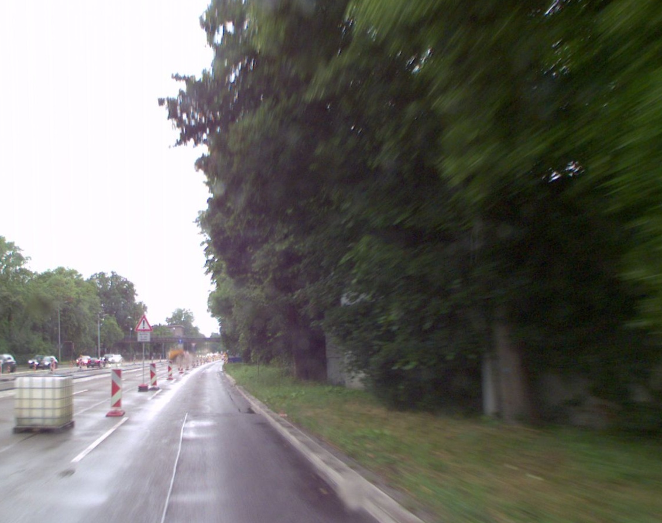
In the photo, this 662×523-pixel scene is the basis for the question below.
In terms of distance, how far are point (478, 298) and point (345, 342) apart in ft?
10.0

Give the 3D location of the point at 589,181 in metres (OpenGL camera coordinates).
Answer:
(2.61, 0.77, -7.17)

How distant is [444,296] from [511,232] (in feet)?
4.80

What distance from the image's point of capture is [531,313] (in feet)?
34.6

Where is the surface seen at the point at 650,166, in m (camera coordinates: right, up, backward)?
(2.67, 0.74, -6.05)

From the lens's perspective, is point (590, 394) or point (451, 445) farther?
point (590, 394)

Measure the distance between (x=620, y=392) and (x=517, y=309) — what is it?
1.94 metres

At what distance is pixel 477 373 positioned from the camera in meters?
12.0

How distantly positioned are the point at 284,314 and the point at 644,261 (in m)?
18.9

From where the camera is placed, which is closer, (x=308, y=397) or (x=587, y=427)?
(x=587, y=427)

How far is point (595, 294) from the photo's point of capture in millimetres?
10364

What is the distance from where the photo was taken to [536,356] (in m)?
10.6

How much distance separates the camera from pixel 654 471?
6.36 metres

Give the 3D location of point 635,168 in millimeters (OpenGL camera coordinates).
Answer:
(2720, 780, -6437)

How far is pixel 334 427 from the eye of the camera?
31.4 ft

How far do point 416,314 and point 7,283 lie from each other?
65.5m

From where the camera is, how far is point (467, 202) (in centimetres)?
844

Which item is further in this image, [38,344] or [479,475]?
[38,344]

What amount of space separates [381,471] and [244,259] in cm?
1755

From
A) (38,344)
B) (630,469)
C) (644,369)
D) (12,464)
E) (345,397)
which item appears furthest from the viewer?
(38,344)

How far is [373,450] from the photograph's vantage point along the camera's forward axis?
25.6 feet

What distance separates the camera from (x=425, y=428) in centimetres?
963

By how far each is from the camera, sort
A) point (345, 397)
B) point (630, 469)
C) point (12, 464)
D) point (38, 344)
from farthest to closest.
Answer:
point (38, 344)
point (345, 397)
point (12, 464)
point (630, 469)
